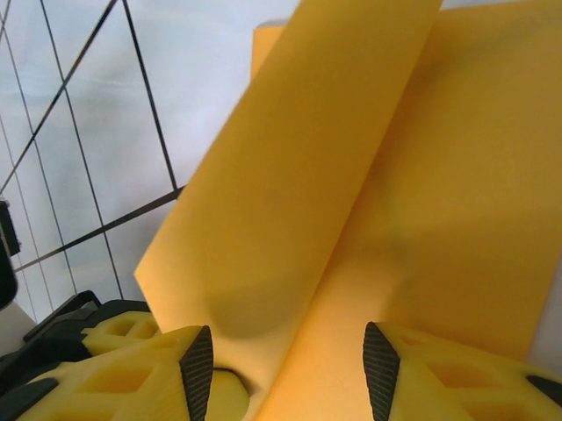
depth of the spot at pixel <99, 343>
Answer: 126 millimetres
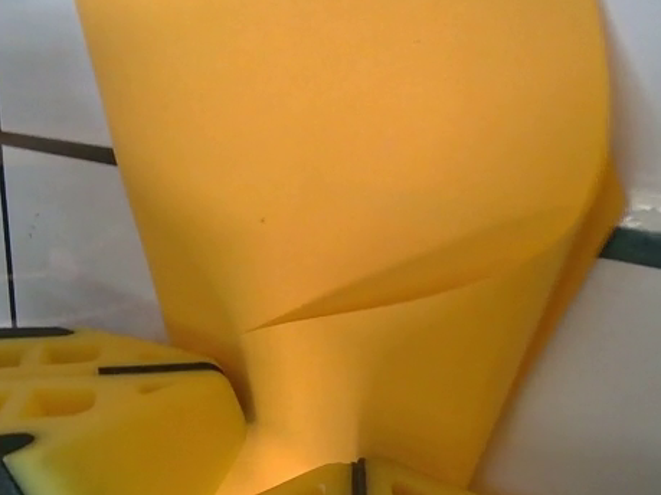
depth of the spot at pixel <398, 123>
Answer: 81 millimetres
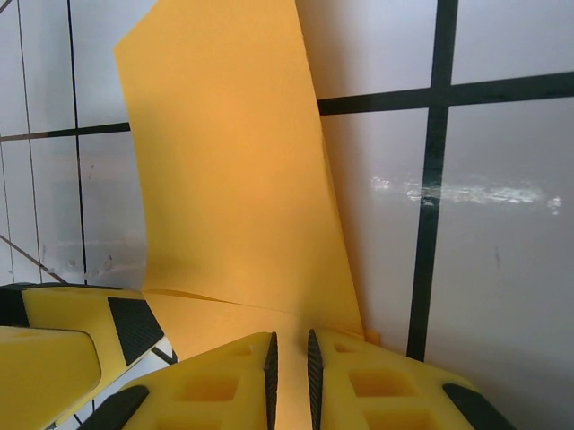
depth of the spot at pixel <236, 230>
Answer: 105 millimetres
